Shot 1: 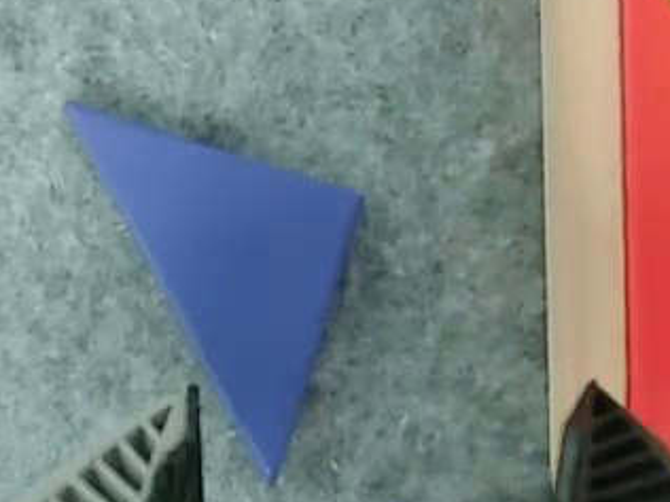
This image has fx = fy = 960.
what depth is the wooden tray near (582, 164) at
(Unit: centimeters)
16.0
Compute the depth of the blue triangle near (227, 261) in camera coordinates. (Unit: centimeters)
14.6
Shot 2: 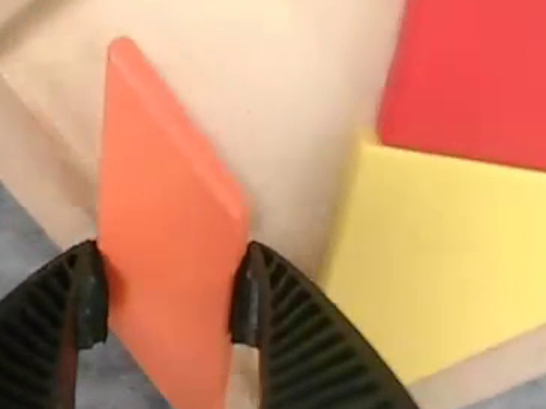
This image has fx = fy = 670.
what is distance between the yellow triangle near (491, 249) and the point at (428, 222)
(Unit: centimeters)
1.3
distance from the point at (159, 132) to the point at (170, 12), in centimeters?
2.2
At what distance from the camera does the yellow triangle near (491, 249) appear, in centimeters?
12.7
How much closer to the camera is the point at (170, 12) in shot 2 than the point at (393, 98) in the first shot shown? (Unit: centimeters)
4.6
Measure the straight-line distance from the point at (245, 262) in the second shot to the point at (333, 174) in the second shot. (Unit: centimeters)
2.4
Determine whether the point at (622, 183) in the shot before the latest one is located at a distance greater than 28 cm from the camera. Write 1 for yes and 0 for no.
0
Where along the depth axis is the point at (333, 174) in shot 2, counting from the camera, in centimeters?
12.9
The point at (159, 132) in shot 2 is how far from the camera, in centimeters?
11.3
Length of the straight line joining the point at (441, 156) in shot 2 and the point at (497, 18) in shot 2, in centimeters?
2.4
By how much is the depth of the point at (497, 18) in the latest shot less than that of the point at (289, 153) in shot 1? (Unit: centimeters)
4.9
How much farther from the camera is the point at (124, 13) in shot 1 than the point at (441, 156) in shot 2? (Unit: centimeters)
3.6
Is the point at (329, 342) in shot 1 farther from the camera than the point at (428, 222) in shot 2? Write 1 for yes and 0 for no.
1
